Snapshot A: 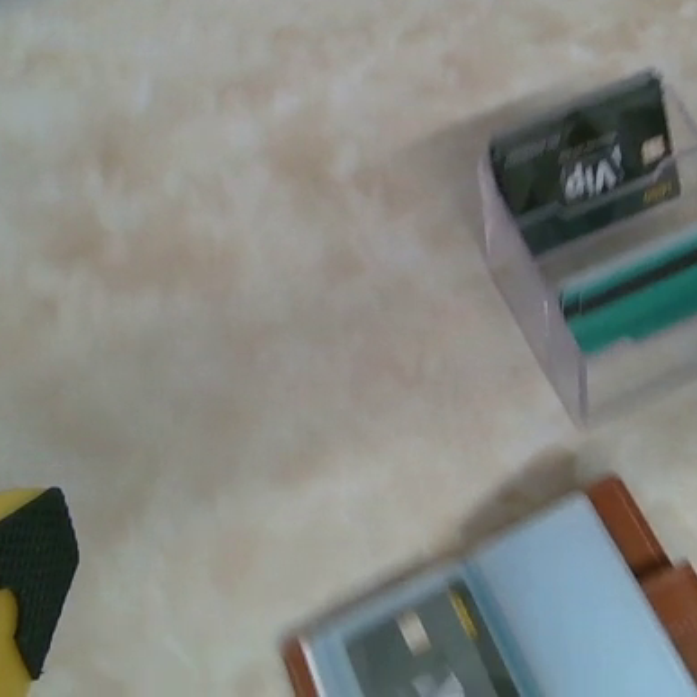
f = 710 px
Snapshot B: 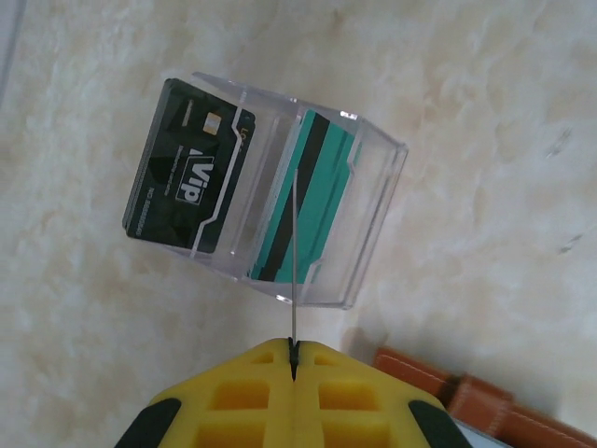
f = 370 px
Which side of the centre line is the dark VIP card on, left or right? Left.
